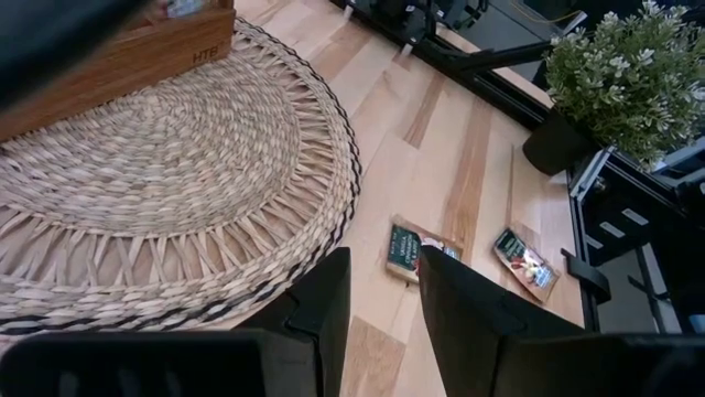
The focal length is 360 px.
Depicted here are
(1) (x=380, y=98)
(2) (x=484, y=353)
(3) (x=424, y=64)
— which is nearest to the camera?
(2) (x=484, y=353)

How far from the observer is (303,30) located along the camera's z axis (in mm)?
469

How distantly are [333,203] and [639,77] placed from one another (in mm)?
349

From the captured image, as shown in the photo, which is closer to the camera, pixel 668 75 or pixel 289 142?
pixel 289 142

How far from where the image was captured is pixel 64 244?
0.21 m

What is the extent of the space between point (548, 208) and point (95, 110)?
0.49 meters

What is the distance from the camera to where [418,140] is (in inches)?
16.96

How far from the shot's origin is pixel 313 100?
381 mm

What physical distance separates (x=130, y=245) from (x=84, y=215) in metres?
0.03

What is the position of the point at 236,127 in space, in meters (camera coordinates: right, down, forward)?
(-0.106, -0.066, 0.318)

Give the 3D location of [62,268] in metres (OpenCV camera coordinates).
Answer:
(-0.168, 0.038, 0.202)

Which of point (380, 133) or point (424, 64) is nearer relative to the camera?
point (380, 133)

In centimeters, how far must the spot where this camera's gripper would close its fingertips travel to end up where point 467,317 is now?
4.1

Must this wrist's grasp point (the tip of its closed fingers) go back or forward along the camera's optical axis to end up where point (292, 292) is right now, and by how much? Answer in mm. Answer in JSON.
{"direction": "back", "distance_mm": 35}

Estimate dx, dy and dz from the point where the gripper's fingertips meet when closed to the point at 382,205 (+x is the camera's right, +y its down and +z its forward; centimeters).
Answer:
(1.7, -1.5, 23.4)

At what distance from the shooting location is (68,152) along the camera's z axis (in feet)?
0.79

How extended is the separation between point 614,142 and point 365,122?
11.57 inches

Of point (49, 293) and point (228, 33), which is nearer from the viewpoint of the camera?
point (49, 293)

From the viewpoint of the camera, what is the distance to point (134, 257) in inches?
8.76

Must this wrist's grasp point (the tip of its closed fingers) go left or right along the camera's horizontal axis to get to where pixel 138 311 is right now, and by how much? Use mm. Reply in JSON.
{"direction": "left", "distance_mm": 136}

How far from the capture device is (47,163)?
233 mm

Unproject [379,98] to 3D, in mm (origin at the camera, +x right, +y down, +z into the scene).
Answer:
(31, -130, 450)

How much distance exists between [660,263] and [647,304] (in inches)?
15.71

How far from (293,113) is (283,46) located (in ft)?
0.37

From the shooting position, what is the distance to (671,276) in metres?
2.07

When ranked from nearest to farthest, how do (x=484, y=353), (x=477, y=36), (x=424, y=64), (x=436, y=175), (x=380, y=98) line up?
(x=484, y=353)
(x=436, y=175)
(x=380, y=98)
(x=424, y=64)
(x=477, y=36)

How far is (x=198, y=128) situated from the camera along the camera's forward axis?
0.30 metres
